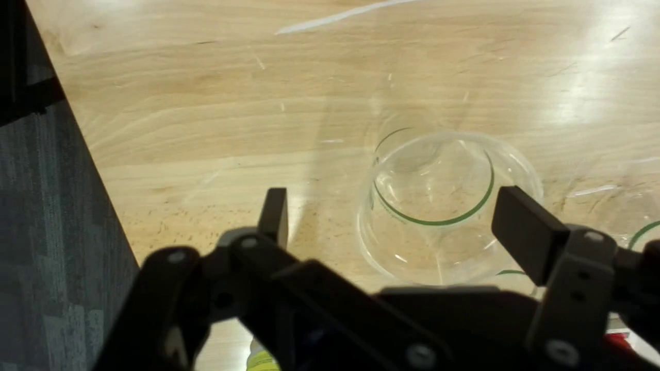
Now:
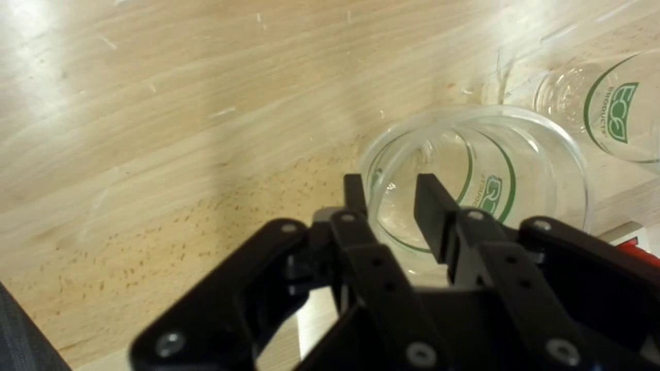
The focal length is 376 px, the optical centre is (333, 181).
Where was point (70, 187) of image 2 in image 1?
[191, 161]
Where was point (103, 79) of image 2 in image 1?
[245, 89]
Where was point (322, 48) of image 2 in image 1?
[432, 115]
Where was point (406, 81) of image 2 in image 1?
[491, 160]
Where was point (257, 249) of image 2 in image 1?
on the gripper
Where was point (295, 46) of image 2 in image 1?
[411, 107]
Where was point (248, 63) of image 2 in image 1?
[366, 109]
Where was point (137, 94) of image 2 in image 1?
[268, 108]
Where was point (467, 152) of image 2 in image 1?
hidden
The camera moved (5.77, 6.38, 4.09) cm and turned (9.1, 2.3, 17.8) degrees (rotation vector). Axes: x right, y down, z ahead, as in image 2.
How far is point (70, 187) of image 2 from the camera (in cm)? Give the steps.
Same point in image 1: (191, 161)
Lens distortion: small
Corrected for the turn = (191, 161) rotated by (-9.1, -2.3, -17.8) degrees = (182, 268)
Shift in x = 182 − 70 = 112 px
Pixels from centre = 182 − 333 = -151 px
Depth = (focal length × move right − pixels from centre × move ahead) / shift = (376 × 5.77 − (-151) × 4.09) / 112 = (2169.52 − (-617.59)) / 112 = 2787.11 / 112 = 24.9 cm
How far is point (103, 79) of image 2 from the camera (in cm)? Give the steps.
Same point in image 1: (245, 89)
Lens distortion: small
Corrected for the turn = (245, 89) rotated by (-9.1, -2.3, -17.8) degrees = (216, 182)
Shift in x = 216 − 103 = 113 px
Pixels from centre = 216 − 333 = -117 px
Depth = (focal length × move right − pixels from centre × move ahead) / shift = (376 × 5.77 − (-117) × 4.09) / 113 = (2169.52 − (-478.53)) / 113 = 2648.05 / 113 = 23.4 cm
